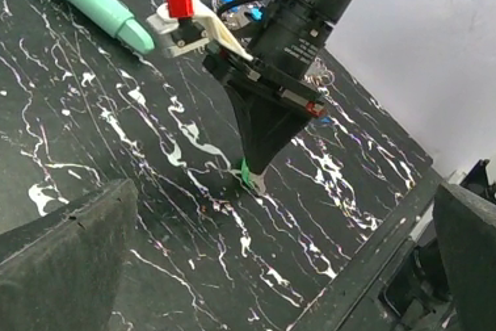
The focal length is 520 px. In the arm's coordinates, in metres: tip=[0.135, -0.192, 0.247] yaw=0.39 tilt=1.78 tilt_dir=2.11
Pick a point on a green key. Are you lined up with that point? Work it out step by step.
Green key: at (243, 170)
Where the gripper would land if lowered vertically: below the picture
Offset right in the picture ≈ 0.095 m
Offset up in the picture ≈ 0.285 m
Picture right, in the arm's axes = (cos(yaw), sin(yaw)) = (cos(0.39), sin(0.39)) = (0.925, 0.380)
Picture up, in the arm's axes = (-sin(yaw), cos(yaw)) = (-0.380, 0.925)
Move = offset right * picture right + offset up * picture up = 0.095 * (0.925, 0.380) + 0.285 * (-0.380, 0.925) = (-0.020, 0.300) m
New position = tip + move = (0.135, -0.192) + (-0.020, 0.300) = (0.115, 0.108) m
Length of the move = sqrt((-0.020)^2 + 0.300^2) = 0.301 m
Lined up (within 0.02 m)? 0.301 >= 0.02, so no
